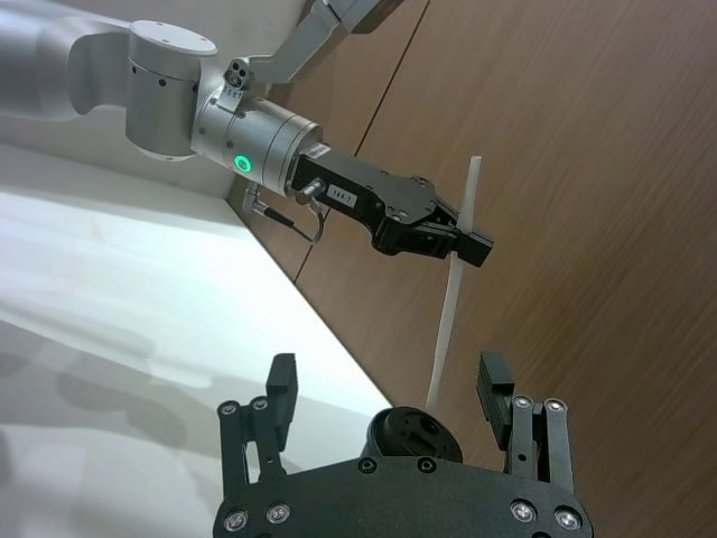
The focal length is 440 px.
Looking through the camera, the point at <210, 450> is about 0.390 m away.
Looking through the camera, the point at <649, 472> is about 0.374 m away.
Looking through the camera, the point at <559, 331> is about 0.445 m away.
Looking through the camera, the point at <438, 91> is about 0.598 m away.
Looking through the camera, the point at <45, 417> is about 0.348 m away.
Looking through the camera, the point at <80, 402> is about 0.375 m away.
